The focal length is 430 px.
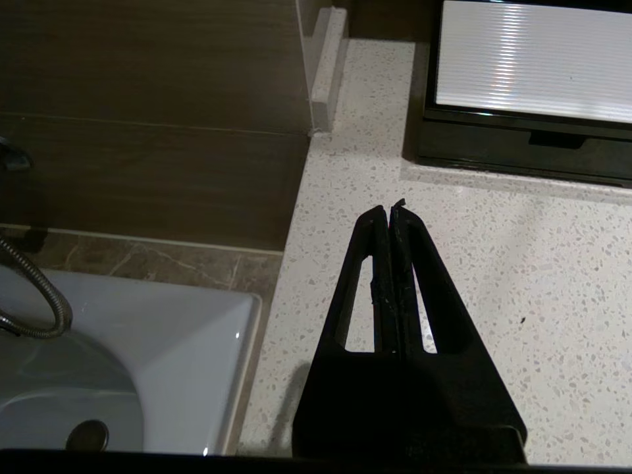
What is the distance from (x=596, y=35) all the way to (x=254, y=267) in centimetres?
48.9

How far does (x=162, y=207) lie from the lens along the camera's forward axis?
0.579 metres

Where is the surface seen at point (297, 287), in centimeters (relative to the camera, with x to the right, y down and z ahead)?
(-1.4, 3.9, 33.3)

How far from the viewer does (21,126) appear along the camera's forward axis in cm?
48.7

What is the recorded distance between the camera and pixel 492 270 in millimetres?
326

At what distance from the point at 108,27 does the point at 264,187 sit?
0.214 metres

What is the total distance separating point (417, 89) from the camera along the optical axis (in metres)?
0.437

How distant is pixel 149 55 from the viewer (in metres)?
0.371

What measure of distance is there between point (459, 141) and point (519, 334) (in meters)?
0.162

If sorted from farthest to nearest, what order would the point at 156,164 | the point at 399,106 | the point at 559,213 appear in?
1. the point at 156,164
2. the point at 399,106
3. the point at 559,213

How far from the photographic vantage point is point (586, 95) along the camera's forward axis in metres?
0.324

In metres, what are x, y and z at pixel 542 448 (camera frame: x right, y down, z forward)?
(0.146, 0.136, 0.259)

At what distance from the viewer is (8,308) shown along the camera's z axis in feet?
2.004

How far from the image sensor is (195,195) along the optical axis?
54.3 cm

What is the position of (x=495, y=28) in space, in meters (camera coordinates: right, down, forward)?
(0.164, -0.191, 0.378)

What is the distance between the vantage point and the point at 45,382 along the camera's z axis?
34.51 inches

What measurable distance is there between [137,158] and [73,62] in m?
0.125

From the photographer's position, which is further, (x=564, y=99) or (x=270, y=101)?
(x=270, y=101)

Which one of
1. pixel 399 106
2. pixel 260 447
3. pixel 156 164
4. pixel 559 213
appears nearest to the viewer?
pixel 260 447

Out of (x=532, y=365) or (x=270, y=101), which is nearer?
(x=532, y=365)

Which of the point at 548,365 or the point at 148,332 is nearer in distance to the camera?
the point at 548,365

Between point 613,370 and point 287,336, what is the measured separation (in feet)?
0.761

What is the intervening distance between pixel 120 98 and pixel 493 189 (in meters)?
0.357
